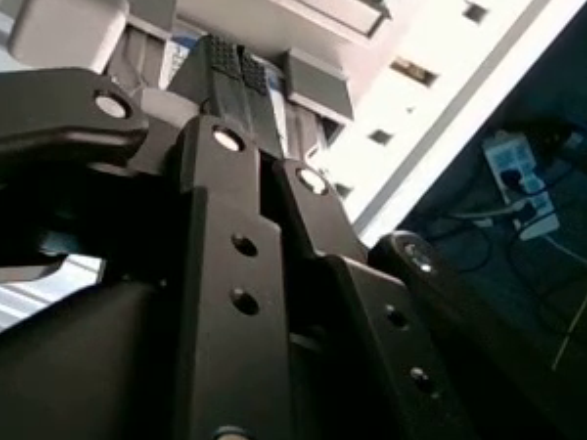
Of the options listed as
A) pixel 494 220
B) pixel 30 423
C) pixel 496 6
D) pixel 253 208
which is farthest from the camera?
pixel 494 220

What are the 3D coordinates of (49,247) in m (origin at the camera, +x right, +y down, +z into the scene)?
(-0.034, 0.004, 0.107)

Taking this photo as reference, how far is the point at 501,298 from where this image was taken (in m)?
1.631

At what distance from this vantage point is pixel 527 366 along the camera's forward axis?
0.114 meters

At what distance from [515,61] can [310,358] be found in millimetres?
330

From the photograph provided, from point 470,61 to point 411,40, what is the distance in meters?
0.032

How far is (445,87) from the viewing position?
0.403 m

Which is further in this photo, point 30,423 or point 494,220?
point 494,220

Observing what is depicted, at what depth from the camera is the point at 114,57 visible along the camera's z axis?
0.986 feet

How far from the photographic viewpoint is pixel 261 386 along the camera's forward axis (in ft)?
0.252

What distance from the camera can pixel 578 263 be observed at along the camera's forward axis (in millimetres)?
1579

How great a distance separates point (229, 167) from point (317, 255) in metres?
0.021

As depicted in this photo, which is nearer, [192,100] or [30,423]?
[30,423]

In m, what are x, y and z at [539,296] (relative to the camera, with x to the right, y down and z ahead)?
(0.477, 0.145, 1.634)

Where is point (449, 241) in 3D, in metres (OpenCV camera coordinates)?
(0.288, 0.037, 1.534)

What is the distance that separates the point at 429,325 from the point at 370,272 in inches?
0.60

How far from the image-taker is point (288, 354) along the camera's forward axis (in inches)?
3.31

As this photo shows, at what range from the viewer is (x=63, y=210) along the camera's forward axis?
0.353ft

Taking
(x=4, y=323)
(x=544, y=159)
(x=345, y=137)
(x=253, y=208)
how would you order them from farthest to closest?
1. (x=544, y=159)
2. (x=4, y=323)
3. (x=345, y=137)
4. (x=253, y=208)

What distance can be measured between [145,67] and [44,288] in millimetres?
219

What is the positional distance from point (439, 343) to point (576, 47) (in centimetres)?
127.3

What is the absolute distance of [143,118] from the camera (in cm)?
11.7

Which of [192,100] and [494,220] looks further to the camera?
[494,220]
